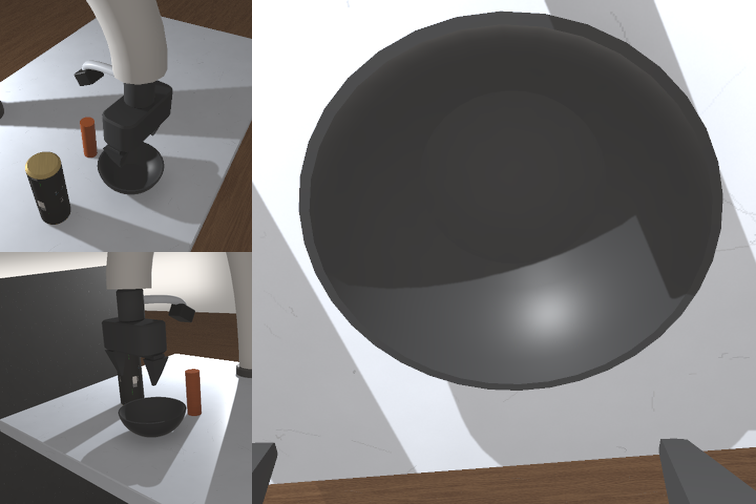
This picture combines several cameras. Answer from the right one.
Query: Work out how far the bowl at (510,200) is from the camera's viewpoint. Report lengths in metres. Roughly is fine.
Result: Approximately 0.20 metres.
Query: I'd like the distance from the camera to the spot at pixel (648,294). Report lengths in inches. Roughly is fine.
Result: It's roughly 8 inches from the lens.
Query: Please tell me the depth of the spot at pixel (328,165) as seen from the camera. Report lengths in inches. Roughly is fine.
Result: Roughly 7 inches from the viewpoint.
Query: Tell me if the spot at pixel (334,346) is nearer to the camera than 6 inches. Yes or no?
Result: no
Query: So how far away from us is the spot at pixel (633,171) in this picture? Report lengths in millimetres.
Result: Somewhere near 189 millimetres.
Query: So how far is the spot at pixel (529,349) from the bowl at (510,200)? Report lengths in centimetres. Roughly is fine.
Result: Roughly 5 centimetres.
